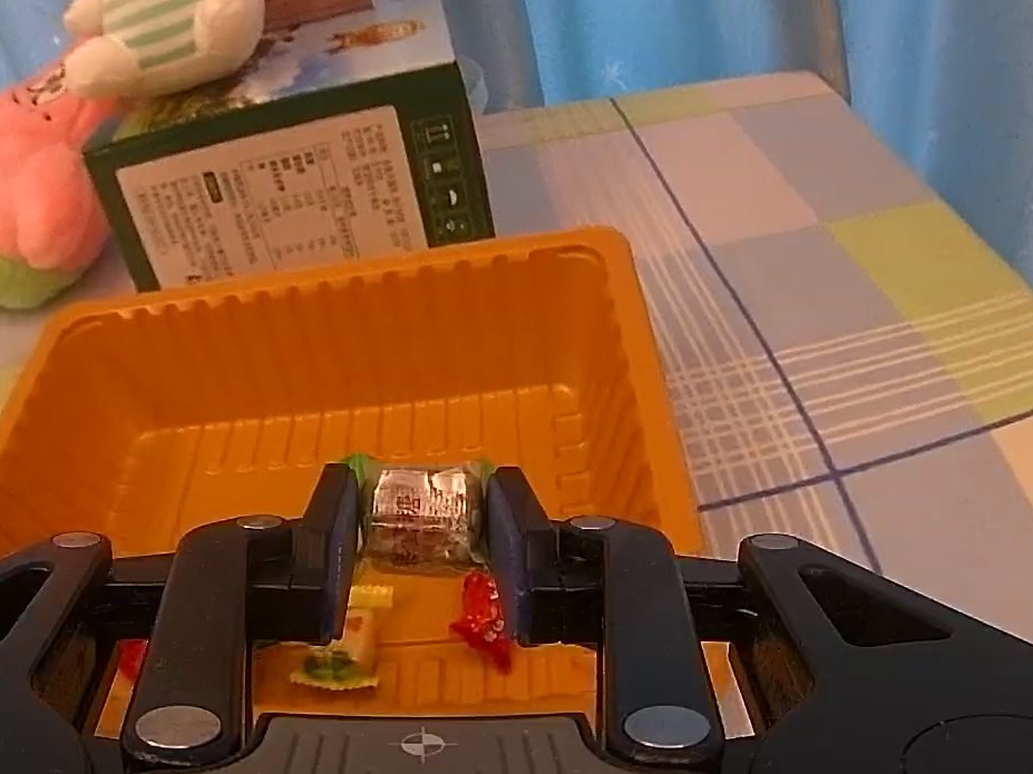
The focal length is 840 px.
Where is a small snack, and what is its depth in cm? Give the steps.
Position in the image: (420, 515)
Endpoints: (416, 570), (420, 466)
Apparent span = √((420 - 416)² + (570 - 466)²) = 104 px
Actual span ≈ 1.7 cm
Distance = focal length × actual span / apparent span = 840 × 1.7 / 104 = 13.7 cm
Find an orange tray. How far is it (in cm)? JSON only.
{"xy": [166, 413], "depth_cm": 39.4}
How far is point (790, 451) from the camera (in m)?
0.314
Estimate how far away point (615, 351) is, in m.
0.302
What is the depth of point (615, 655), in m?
0.068
